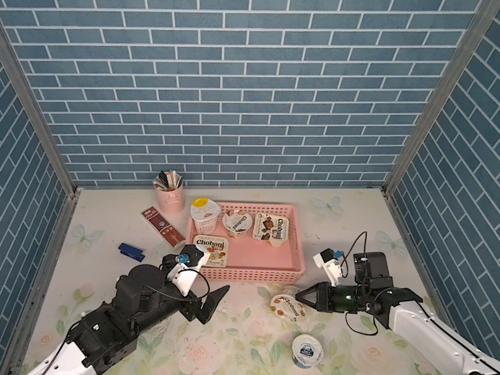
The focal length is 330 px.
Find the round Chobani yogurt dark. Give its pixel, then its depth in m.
(236, 223), 1.059 m
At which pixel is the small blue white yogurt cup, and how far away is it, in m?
(307, 350), 0.808 m
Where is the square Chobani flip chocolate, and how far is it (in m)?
(266, 225), 1.066 m
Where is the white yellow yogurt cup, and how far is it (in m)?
(205, 212), 1.026 m
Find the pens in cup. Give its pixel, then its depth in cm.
(164, 181), 111.4 cm
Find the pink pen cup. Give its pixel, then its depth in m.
(174, 201), 1.096 m
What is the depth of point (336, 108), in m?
1.02
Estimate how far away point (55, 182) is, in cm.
118.2
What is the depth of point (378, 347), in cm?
87.2
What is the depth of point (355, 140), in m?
1.11
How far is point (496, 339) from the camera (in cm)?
80.2
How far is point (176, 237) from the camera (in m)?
1.08
